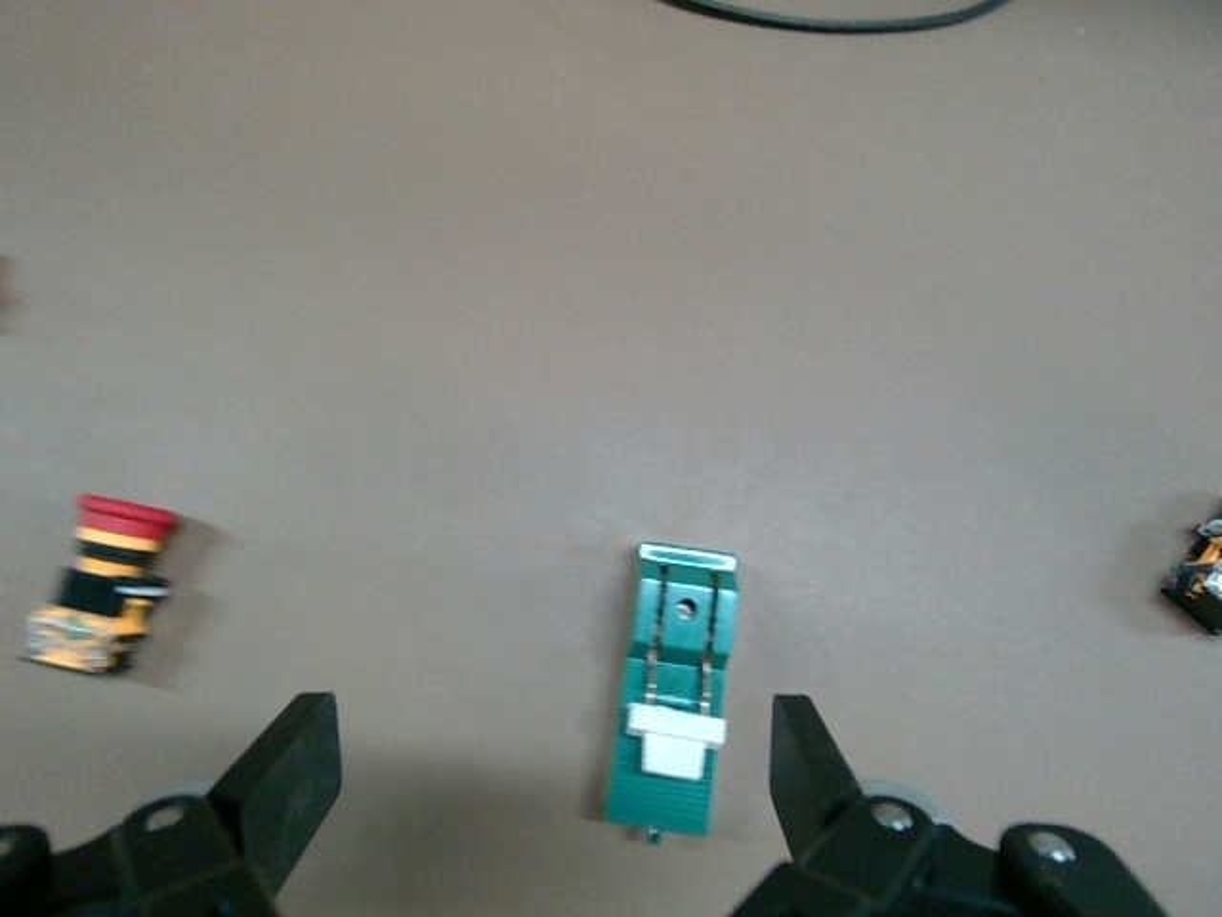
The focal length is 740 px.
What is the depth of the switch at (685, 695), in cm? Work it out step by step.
Real size ≈ 4.4 cm
Endpoints: (622, 687), (724, 701)
Apparent size = √((724 − 622)² + (701 − 687)²) = 103 px
Distance = focal length × real size / apparent size = 740 × 4.4 / 103 = 31.6 cm
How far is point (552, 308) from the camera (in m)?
0.381
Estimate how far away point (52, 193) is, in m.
0.388
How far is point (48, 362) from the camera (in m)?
0.368
